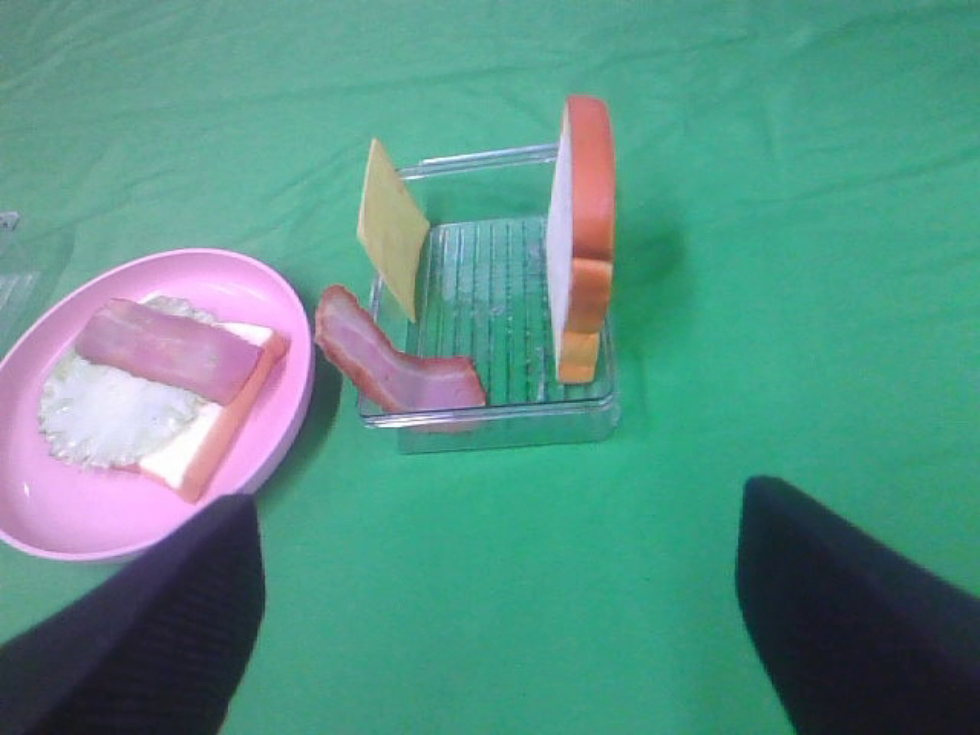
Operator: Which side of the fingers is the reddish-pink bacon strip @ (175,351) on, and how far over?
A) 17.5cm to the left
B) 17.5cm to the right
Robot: A
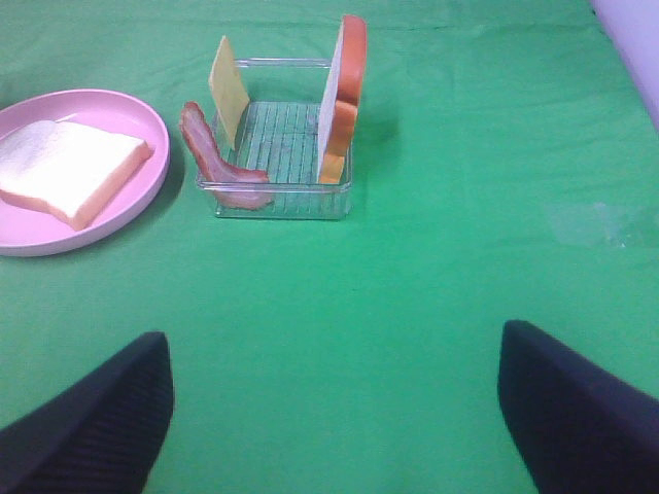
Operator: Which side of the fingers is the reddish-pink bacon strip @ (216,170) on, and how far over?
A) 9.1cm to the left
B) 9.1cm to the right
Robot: A
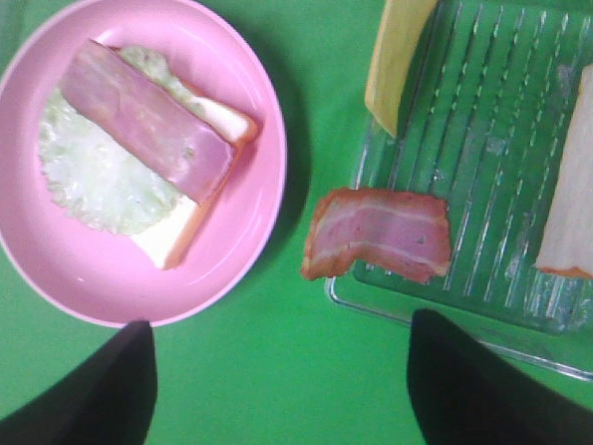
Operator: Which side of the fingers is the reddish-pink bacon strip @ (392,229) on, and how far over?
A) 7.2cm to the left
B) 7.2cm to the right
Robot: B
